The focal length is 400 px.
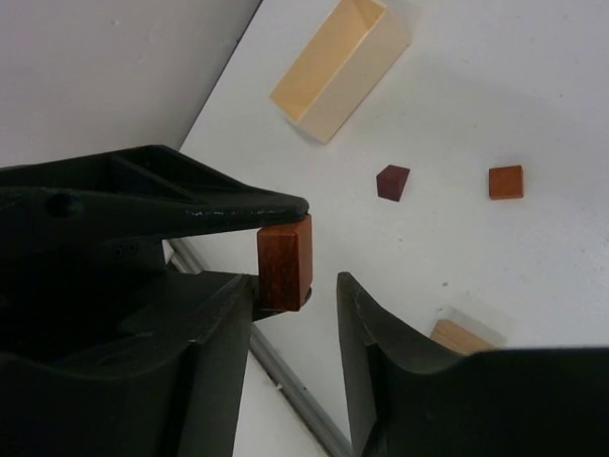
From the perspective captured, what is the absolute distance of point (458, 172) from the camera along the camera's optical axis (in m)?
0.43

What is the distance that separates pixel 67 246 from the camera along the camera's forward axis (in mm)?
155

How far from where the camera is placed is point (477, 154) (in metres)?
0.42

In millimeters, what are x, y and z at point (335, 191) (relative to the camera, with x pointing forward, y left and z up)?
(517, -40, 48)

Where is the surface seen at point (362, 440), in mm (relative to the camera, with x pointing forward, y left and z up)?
(80, -12, -43)

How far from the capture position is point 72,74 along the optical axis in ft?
2.08

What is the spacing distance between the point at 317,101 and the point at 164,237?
1.233 ft

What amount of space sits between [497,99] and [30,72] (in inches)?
25.56

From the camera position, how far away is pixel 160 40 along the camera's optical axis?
69.4 cm

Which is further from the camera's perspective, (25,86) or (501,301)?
(25,86)

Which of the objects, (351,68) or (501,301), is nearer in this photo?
(501,301)

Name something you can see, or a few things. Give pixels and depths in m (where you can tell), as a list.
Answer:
- dark brown cube (391,181): 0.452 m
- pale tray (337,66)

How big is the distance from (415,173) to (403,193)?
0.03 metres

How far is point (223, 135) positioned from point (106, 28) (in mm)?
244

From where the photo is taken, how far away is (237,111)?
2.176 feet

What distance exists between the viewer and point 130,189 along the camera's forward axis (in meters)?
0.16

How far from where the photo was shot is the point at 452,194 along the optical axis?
16.80 inches

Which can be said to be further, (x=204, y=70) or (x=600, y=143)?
(x=204, y=70)
